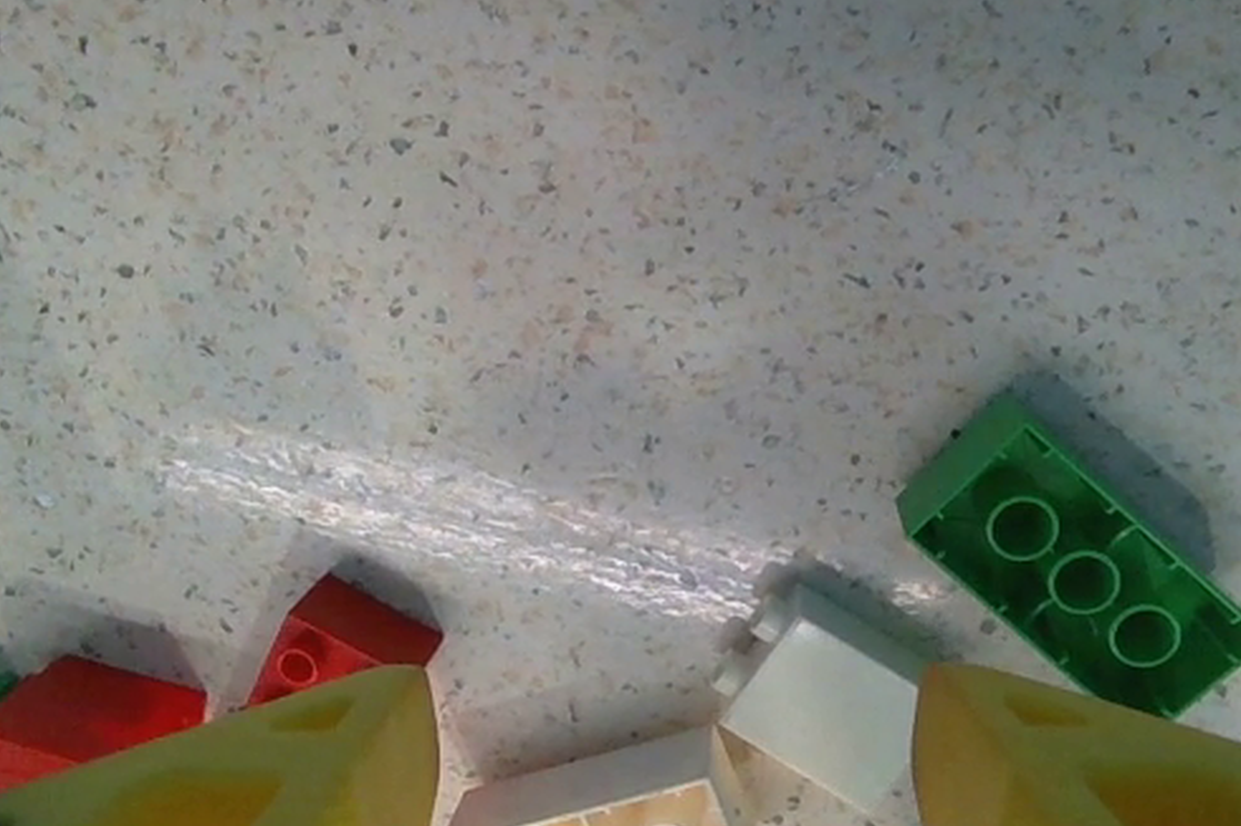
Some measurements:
### I need the length of the green lego located at (1085, 579). I need it in cm.
about 6.7 centimetres

### I need the width of the green lego located at (1085, 579). I need it in cm.
about 3.1 centimetres

### So how far is the green lego located at (1085, 579) from the red lego located at (339, 645)? I need it in cm.
about 15.3 centimetres

### How far away does the red lego located at (339, 645) sit from the point where this was shot? I need it in cm.
about 21.2 centimetres

